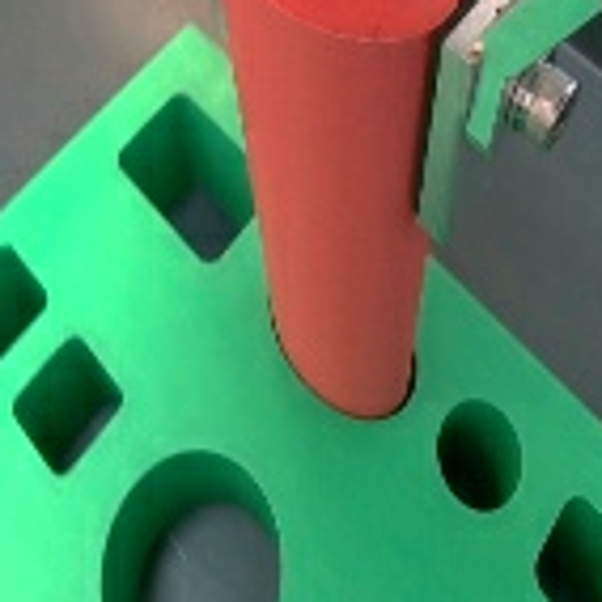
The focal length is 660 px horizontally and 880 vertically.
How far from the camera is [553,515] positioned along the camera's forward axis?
0.676 feet

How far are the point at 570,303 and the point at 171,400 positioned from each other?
17.4cm

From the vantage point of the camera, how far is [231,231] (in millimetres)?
293

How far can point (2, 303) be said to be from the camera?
0.822 ft

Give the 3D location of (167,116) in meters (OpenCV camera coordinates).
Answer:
(-0.054, -0.056, 0.263)

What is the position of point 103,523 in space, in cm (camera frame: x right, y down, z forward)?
(-6.0, 5.0, 20.5)

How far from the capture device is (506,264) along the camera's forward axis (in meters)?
0.291

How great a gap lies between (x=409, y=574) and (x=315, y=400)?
49mm

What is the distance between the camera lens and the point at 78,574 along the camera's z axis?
0.657 ft

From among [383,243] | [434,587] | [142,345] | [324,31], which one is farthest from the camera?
[142,345]

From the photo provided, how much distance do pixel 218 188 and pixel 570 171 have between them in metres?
0.165

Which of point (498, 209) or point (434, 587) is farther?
point (498, 209)

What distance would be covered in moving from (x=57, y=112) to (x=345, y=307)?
0.210 meters

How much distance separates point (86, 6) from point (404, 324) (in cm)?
24.4

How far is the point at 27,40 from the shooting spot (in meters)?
0.330

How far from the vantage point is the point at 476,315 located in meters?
0.228

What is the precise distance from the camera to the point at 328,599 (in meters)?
0.198

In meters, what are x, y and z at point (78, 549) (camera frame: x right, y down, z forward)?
(-0.066, 0.055, 0.203)

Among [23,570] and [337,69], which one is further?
[23,570]

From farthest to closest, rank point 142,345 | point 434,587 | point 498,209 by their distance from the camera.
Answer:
point 498,209
point 142,345
point 434,587

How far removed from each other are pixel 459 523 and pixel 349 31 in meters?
0.136

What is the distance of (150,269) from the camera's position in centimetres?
23.3

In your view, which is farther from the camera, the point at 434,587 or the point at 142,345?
the point at 142,345
